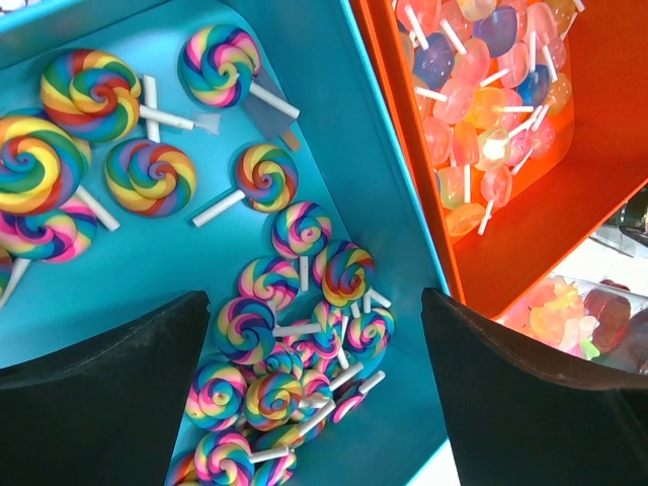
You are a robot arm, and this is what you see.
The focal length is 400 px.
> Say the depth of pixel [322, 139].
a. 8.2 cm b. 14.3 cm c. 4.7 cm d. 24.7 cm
b
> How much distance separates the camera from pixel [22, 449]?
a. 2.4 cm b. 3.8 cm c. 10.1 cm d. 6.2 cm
d
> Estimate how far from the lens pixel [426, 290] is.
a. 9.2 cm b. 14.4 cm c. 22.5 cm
b
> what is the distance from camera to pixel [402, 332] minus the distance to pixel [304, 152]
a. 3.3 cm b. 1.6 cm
a
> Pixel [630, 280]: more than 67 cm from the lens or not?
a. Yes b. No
b
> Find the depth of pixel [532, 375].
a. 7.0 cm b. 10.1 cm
a
